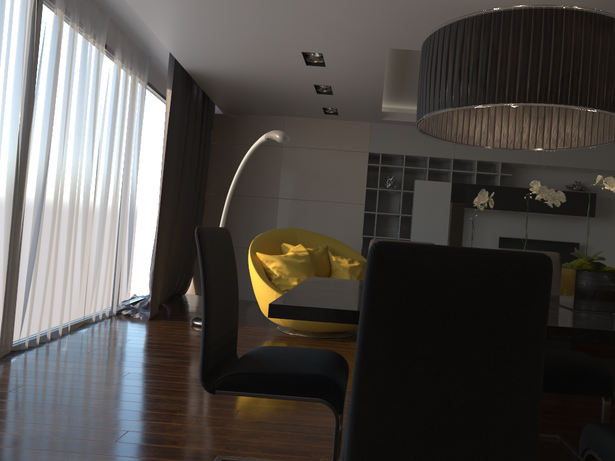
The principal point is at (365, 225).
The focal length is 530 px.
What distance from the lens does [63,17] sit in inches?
150

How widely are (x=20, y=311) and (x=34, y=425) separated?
1451 mm

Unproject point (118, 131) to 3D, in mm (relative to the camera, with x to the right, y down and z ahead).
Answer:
(-2323, -886, 4972)

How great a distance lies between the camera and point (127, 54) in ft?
16.4

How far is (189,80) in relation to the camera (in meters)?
5.91

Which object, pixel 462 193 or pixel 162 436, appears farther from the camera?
pixel 462 193

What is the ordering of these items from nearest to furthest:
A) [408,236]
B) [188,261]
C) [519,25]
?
[519,25]
[188,261]
[408,236]

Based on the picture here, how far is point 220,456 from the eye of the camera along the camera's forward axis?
2.19 metres

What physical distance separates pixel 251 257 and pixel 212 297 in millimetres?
3168

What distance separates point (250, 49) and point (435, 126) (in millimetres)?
2995

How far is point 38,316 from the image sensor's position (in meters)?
3.78

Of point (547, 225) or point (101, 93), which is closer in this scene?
point (101, 93)

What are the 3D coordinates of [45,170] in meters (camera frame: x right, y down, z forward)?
(-2.21, -0.38, 3.65)

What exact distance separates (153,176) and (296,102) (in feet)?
6.35

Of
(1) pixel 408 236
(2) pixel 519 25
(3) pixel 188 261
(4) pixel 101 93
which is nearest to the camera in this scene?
(2) pixel 519 25

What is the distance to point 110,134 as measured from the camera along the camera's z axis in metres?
4.75

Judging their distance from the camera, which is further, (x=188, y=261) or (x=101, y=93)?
(x=188, y=261)

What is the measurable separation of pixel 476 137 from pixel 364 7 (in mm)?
1774

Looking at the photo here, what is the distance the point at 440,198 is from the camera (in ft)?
23.0

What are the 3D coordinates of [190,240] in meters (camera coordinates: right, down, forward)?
(-2.22, 0.19, 6.70)

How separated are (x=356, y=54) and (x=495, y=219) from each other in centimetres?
374

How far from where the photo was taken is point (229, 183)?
283 inches

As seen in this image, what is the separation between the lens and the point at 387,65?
5269mm
